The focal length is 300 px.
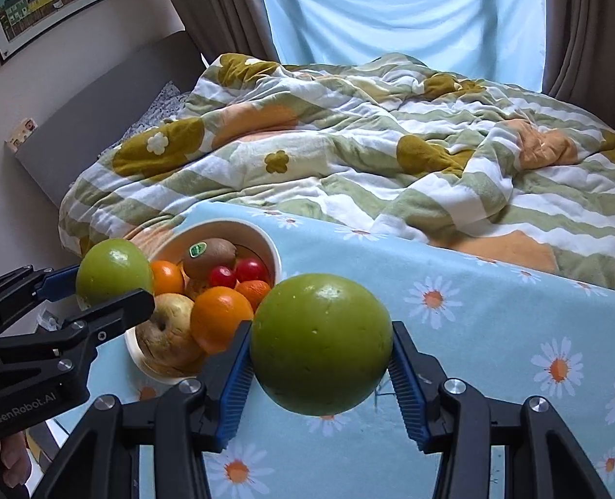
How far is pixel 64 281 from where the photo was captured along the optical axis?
14.8 cm

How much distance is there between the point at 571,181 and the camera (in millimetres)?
506

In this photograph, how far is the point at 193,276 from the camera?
1.041 ft

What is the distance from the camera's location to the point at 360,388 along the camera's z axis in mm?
89

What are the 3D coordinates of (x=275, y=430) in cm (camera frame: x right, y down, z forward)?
(-2.9, 15.7, 22.4)

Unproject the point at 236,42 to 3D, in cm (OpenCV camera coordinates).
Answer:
(-36.3, -102.5, 119.1)

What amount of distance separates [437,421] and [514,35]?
1472 mm

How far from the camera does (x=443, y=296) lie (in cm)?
26.3

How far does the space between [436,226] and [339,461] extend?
1.290ft

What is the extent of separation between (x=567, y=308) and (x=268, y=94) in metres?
0.891

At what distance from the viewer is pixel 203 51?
4.245 feet

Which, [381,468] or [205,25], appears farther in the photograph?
[205,25]

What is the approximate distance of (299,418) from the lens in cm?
22.7

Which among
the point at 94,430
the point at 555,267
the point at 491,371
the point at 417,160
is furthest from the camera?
the point at 417,160

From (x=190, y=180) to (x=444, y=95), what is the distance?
839 mm

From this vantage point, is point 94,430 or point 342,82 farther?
point 342,82

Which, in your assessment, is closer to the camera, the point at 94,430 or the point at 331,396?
the point at 94,430

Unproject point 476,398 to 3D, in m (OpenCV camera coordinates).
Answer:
(0.045, 0.040, 0.064)

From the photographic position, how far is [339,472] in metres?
0.190

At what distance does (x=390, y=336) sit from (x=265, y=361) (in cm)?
4.5

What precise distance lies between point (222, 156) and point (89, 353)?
2.483 feet

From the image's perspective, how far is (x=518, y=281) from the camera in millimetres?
247

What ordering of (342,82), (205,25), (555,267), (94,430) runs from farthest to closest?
(205,25) → (342,82) → (555,267) → (94,430)
